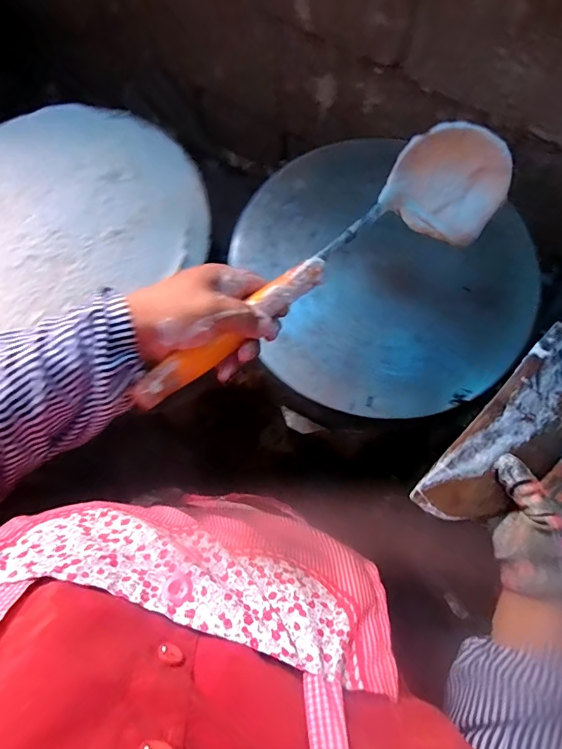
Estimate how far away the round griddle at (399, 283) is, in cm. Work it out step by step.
Edges: (227, 262), (539, 264)
Real span ≈ 37.9 cm
Span in the image = √((539 − 227)² + (264 − 262)²) = 312 px
Focal length ≈ 430 px
Depth = focal length × real span ÷ span in the image = 430 × 37.9 ÷ 312 = 52.2 cm
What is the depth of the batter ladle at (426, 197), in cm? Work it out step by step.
Edges: (152, 408), (475, 124)
Real span ≈ 35.4 cm
Span in the image = √((475 − 152)² + (408 − 124)²) = 430 px
Depth = focal length × real span ÷ span in the image = 430 × 35.4 ÷ 430 = 35.4 cm
